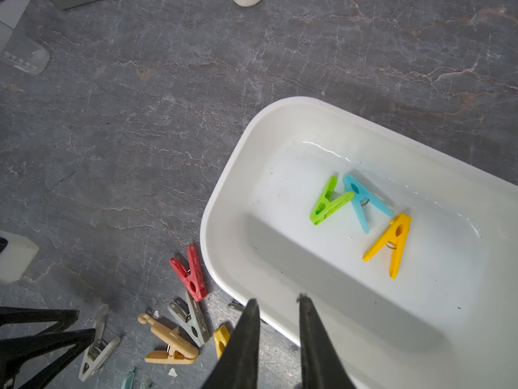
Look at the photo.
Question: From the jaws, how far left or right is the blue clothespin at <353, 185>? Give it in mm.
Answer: 76 millimeters to the right.

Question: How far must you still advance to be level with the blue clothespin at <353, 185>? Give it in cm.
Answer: 13 centimeters.

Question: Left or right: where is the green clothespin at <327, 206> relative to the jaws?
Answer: Right.

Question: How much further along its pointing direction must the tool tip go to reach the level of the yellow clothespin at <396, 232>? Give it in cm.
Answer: 11 centimeters.

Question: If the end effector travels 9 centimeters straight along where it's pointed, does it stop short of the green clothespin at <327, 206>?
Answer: Yes.

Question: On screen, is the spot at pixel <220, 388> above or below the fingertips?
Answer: Below.

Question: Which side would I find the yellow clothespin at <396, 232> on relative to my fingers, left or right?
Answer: Right.

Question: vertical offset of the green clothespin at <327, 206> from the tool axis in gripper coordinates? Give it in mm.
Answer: 22 millimeters down.

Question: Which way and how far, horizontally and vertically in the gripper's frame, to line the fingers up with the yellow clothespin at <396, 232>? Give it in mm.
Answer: 114 millimeters to the right; 39 millimeters down.

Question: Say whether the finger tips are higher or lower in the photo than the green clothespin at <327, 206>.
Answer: Lower.

